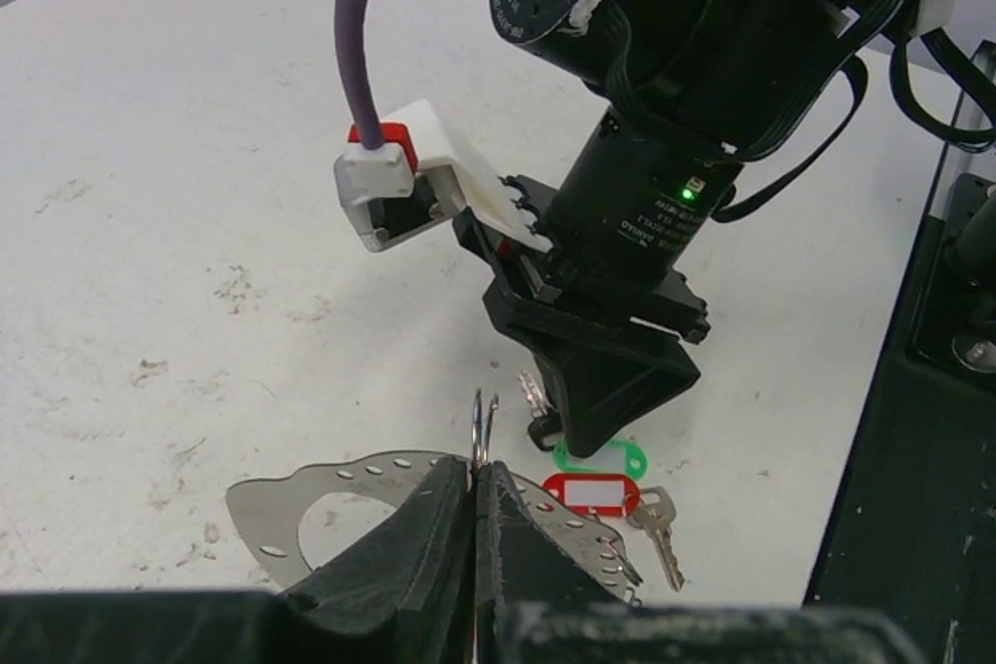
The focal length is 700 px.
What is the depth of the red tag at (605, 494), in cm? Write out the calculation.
True span: about 4.3 cm
Endpoints: (552, 494), (639, 494)
Apparent span = 639 - 552 = 87 px
Depth = focal length * true span / apparent span = 700 * 4.3 / 87 = 34.6 cm
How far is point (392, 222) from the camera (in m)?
0.247
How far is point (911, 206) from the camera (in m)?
0.500
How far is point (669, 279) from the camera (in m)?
0.293
